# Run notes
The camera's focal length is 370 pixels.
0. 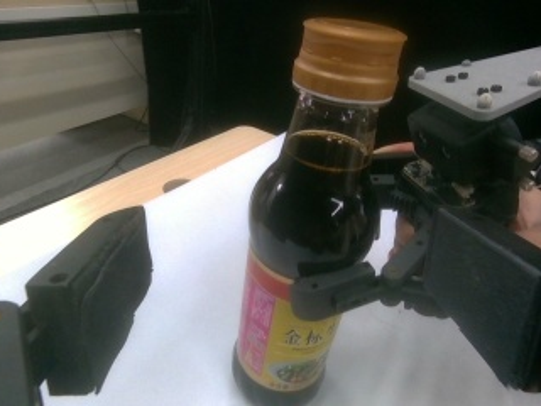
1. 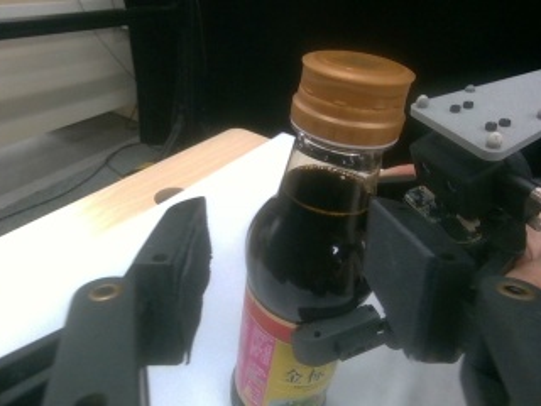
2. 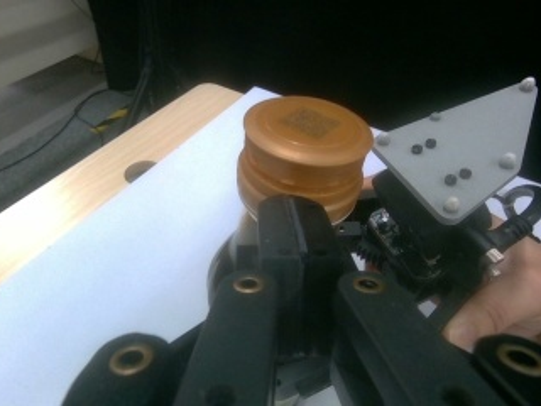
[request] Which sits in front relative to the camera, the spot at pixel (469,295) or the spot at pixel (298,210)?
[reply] Looking at the spot at pixel (469,295) and the spot at pixel (298,210), the camera sits closer to the spot at pixel (298,210).
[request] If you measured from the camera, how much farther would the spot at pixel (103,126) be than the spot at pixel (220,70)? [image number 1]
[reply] The extra depth of the spot at pixel (103,126) over the spot at pixel (220,70) is 71.3 centimeters.
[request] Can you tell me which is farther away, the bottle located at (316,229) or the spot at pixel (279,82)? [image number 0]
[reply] Between the bottle located at (316,229) and the spot at pixel (279,82), the object deeper in the scene is the spot at pixel (279,82).
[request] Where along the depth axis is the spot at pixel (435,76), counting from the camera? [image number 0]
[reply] The scene depth at the spot at pixel (435,76) is 18.3 centimeters.
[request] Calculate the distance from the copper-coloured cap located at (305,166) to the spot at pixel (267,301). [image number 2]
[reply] The 3D distance between the copper-coloured cap located at (305,166) and the spot at pixel (267,301) comes to 4.6 centimeters.
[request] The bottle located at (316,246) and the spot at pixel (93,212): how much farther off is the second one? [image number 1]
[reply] The difference in camera distance, the spot at pixel (93,212) minus the bottle located at (316,246), is 30.1 centimeters.
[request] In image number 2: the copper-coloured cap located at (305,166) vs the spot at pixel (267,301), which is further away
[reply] For the copper-coloured cap located at (305,166) versus the spot at pixel (267,301), the deeper object is the copper-coloured cap located at (305,166).
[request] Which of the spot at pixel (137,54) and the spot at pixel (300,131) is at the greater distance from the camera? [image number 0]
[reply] Between the spot at pixel (300,131) and the spot at pixel (137,54), the one that lies farther from the camera is the spot at pixel (137,54).
